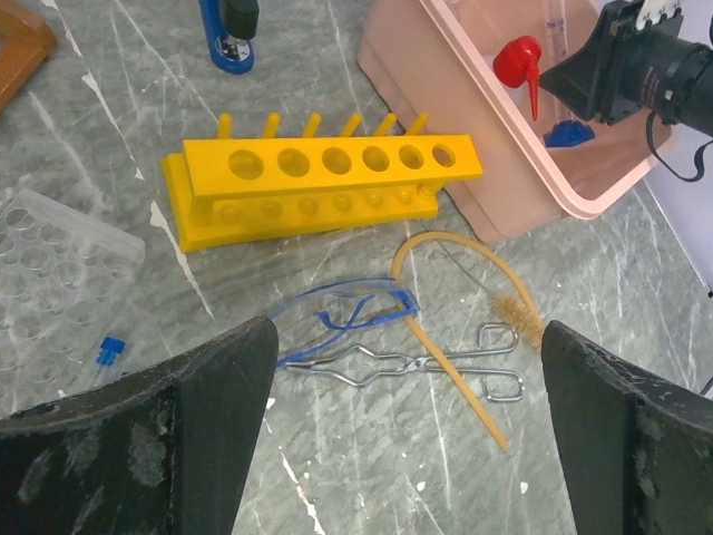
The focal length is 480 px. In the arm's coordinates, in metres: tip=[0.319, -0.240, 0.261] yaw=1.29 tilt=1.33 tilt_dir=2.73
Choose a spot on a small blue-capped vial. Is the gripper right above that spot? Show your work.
Small blue-capped vial: pixel (109, 351)
Where the gripper would land: (259, 411)
Error right in the image ≈ -0.102 m
Error up in the image ≈ 0.030 m
Image right, in the arm's axes = (cos(yaw), sin(yaw)) = (cos(1.29), sin(1.29)) = (0.277, 0.961)
Image up, in the arm's axes = (-sin(yaw), cos(yaw)) = (-0.961, 0.277)
Move = error right × image right + error up × image up = -0.102 × (0.277, 0.961) + 0.030 × (-0.961, 0.277) = (-0.057, -0.090) m
Goal = tip + move = (0.319, -0.240) + (-0.057, -0.090) = (0.262, -0.330) m
Distance to move = √((-0.057)² + (-0.090)²) = 0.107 m
Lined up (within 0.02 m)? 0.107 ≥ 0.02, so no
